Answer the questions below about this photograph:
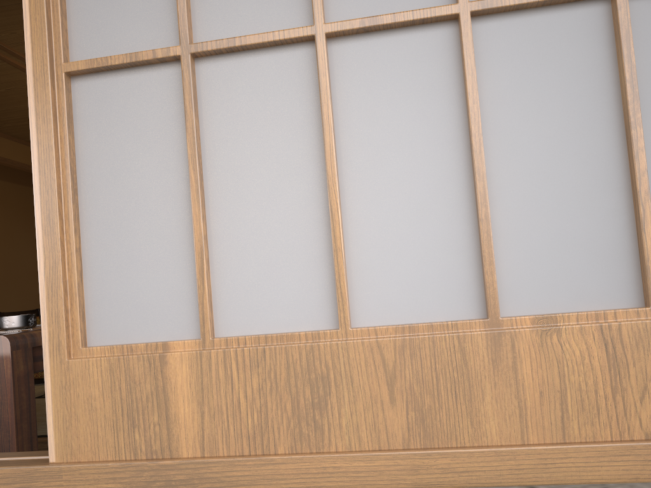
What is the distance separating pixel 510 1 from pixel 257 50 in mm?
3382

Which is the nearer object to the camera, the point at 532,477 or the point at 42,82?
the point at 532,477

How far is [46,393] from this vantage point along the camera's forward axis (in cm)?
55

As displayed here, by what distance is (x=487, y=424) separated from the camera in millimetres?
485

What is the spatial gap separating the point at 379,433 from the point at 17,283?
8077mm

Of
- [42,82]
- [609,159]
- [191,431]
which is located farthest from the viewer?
[609,159]

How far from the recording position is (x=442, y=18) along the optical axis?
0.52 meters

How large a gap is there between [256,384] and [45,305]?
0.22 m

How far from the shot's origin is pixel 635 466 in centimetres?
46

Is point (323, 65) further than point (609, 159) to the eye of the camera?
No

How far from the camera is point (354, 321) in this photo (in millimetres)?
3823

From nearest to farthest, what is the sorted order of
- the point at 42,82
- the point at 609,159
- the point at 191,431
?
the point at 191,431, the point at 42,82, the point at 609,159

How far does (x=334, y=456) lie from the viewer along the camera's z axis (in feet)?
1.63

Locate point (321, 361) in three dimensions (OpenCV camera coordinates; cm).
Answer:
(0, 10, 51)

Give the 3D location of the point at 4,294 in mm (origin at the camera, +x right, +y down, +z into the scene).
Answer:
(-4092, 501, 7191)

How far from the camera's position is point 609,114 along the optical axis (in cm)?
340

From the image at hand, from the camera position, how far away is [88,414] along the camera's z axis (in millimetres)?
540

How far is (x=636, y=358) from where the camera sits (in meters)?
0.47

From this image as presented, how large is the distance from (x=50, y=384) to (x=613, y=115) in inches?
135

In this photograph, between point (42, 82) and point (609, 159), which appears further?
point (609, 159)

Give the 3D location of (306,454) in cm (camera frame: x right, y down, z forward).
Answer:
(-2, 18, 50)

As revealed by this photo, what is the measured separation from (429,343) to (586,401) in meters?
0.14

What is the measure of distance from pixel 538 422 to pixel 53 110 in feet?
1.77
